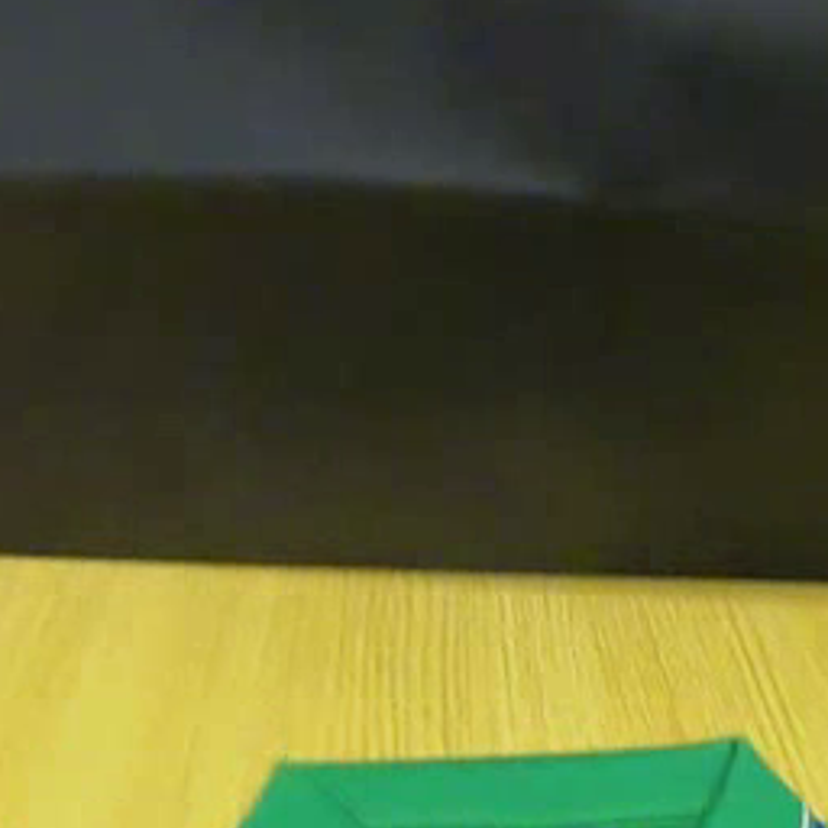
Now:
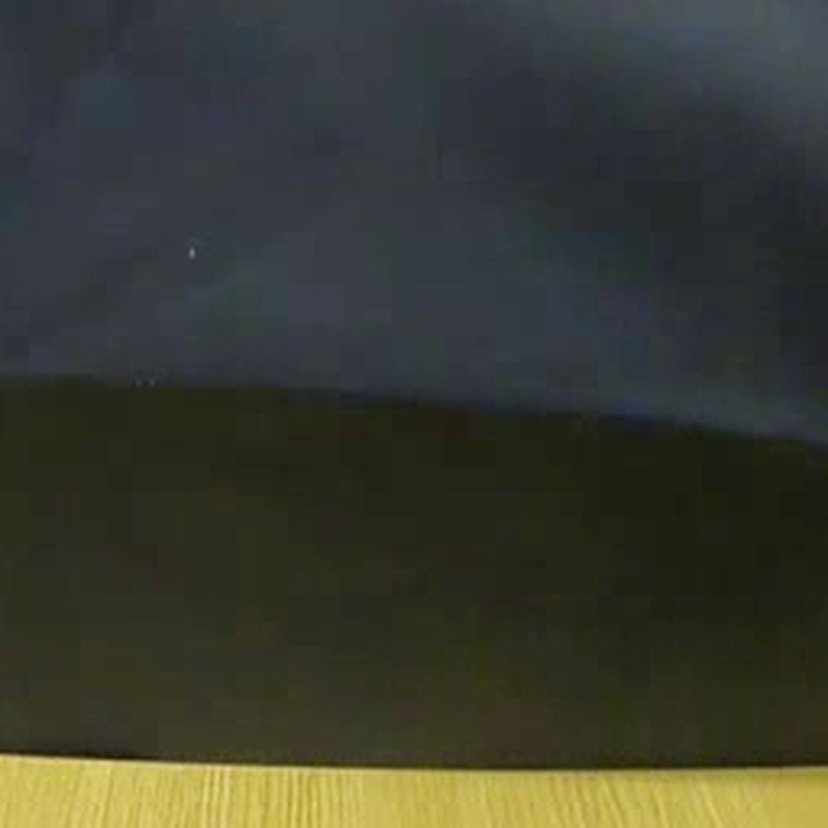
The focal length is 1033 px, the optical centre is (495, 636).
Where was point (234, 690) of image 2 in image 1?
[14, 472]
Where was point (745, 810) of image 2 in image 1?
[538, 615]
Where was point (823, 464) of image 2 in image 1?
[536, 217]
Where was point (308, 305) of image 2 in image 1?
[28, 98]
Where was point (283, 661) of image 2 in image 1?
[50, 439]
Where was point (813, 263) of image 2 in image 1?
[484, 17]
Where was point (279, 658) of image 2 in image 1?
[47, 436]
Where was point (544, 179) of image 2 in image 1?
out of view
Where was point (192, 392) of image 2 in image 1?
out of view
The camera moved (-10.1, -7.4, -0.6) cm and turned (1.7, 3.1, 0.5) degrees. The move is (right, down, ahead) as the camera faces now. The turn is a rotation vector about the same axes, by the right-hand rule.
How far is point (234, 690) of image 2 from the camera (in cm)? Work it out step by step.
In image 1: (14, 472)
Lens distortion: too large to triangulate
Estimated depth ~ 32.8 cm
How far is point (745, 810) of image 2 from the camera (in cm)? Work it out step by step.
In image 1: (538, 615)
Lens distortion: too large to triangulate
Estimated depth ~ 38.6 cm
